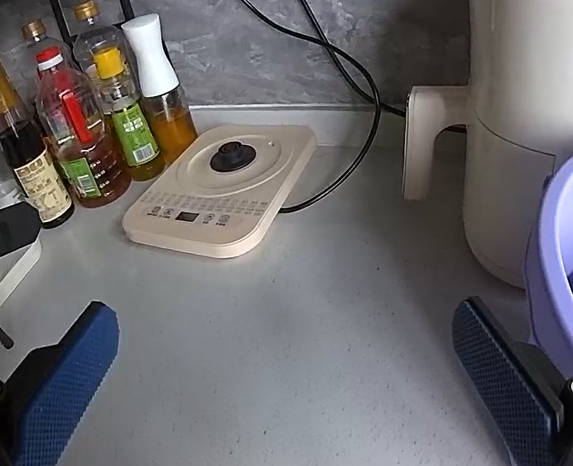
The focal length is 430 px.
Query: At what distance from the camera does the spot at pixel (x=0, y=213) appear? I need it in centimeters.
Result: Around 14.6 centimeters.
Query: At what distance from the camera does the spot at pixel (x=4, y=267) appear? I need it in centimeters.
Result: Around 43.7 centimeters.
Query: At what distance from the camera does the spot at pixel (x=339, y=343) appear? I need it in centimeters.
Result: Around 32.0 centimeters.
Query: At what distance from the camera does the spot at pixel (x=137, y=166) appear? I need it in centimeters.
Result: Around 54.8 centimeters.
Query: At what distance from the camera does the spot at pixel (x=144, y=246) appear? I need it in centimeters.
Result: Around 45.2 centimeters.
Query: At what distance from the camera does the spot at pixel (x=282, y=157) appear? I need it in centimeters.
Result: Around 48.5 centimeters.
